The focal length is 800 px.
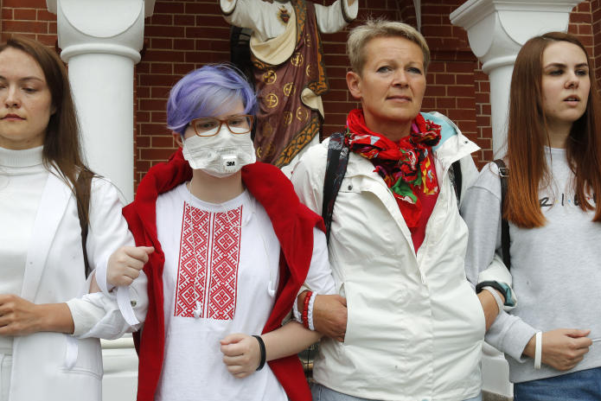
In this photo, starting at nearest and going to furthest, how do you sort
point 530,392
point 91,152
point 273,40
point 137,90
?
point 530,392, point 91,152, point 273,40, point 137,90

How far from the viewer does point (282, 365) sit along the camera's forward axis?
222cm

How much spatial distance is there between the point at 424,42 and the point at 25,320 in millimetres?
1464

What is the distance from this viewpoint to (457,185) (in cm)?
263

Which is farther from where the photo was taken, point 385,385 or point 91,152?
point 91,152

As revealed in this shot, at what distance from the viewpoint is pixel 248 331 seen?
7.11 ft

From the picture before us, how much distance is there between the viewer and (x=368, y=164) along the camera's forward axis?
240 cm

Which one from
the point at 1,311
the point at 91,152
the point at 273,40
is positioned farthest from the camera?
the point at 273,40

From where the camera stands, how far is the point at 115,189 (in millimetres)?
2265

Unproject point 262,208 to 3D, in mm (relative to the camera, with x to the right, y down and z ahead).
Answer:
(-109, 23, 2297)

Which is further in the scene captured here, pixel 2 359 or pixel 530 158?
pixel 530 158

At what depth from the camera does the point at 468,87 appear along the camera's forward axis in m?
7.13

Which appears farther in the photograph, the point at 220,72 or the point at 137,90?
the point at 137,90

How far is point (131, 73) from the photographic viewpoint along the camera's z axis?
14.0 feet

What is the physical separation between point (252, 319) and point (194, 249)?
0.25 meters

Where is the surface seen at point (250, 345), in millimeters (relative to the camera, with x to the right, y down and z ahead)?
(-130, 375, 2081)

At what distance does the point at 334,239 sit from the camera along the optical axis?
2.36 metres

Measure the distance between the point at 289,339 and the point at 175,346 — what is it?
310 mm

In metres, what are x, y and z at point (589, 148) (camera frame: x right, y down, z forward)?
(0.92, -0.17, 2.56)

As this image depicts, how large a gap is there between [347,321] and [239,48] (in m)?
3.71

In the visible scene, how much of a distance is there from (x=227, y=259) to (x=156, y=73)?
473 centimetres

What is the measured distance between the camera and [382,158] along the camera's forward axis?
93.5 inches

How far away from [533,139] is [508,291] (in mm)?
484
